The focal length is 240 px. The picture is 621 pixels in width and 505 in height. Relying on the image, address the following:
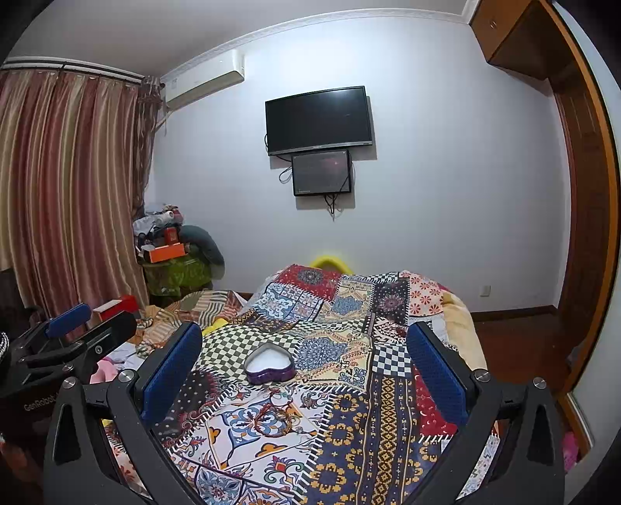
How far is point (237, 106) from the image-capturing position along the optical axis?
1.608 metres

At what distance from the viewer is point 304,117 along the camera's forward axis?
143.3 cm

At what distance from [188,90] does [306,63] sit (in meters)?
1.056

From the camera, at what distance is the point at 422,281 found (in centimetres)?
84.3

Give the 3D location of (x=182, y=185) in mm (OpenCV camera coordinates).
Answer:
(-1083, -648, 1914)

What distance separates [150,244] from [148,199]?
26.45 inches

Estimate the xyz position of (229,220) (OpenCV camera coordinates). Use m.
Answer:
(-0.580, -0.288, 1.852)

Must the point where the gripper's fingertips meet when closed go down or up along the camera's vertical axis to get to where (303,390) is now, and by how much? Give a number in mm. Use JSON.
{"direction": "down", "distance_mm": 189}

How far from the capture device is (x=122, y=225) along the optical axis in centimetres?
157.1

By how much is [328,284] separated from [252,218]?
3.442 feet

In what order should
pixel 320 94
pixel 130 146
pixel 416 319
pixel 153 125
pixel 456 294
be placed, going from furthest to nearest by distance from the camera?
1. pixel 153 125
2. pixel 130 146
3. pixel 456 294
4. pixel 320 94
5. pixel 416 319

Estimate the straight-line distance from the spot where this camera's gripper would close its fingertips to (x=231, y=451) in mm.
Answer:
248

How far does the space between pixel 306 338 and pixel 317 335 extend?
0.088ft

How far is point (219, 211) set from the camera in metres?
1.859

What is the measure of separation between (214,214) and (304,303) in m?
1.386

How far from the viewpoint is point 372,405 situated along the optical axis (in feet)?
1.044

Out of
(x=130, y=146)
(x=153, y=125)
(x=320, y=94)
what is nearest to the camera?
(x=320, y=94)

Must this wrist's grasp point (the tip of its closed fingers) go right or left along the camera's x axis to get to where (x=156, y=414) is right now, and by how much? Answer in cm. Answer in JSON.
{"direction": "left", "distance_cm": 5.2}

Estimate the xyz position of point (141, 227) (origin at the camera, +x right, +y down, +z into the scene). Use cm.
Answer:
(-138.0, -25.5, 171.1)

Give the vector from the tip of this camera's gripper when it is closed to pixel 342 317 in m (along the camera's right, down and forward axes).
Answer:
(0.131, 0.162, 0.640)

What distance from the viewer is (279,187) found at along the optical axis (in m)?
1.674

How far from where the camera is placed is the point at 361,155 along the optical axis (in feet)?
4.771

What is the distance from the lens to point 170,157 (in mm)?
1900

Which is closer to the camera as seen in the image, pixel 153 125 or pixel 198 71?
pixel 198 71

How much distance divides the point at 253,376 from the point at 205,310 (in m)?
0.918

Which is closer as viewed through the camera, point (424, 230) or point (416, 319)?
point (416, 319)

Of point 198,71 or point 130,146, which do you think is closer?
point 198,71
